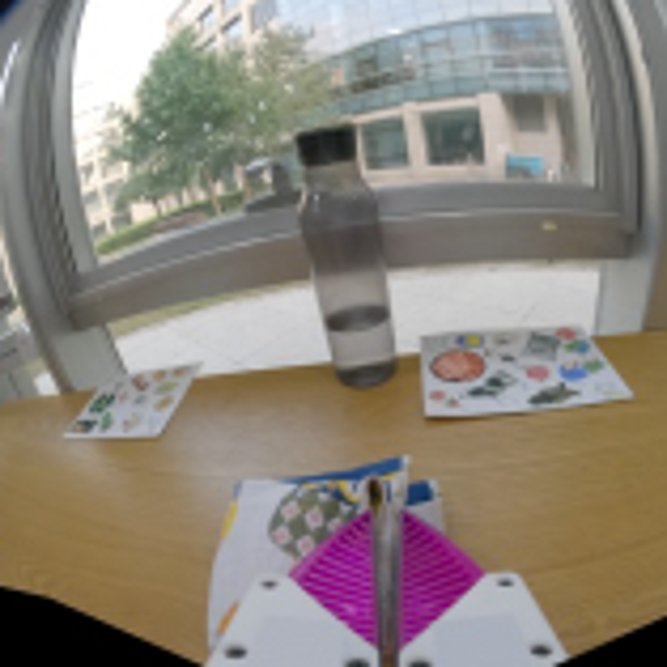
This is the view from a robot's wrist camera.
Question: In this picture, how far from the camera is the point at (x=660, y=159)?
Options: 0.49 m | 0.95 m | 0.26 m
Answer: 0.26 m

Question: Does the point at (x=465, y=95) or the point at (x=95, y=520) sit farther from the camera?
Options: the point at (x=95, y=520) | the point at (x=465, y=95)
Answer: the point at (x=465, y=95)

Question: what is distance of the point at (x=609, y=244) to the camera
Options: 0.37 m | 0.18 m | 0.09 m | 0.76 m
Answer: 0.37 m

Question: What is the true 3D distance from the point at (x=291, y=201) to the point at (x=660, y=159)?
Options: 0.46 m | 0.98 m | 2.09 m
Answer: 0.46 m

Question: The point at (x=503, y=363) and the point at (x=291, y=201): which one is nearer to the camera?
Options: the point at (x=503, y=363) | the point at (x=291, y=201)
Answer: the point at (x=503, y=363)

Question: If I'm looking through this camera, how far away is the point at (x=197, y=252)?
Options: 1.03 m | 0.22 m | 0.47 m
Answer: 0.47 m

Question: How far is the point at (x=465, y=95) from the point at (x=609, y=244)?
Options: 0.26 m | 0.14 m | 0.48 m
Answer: 0.26 m

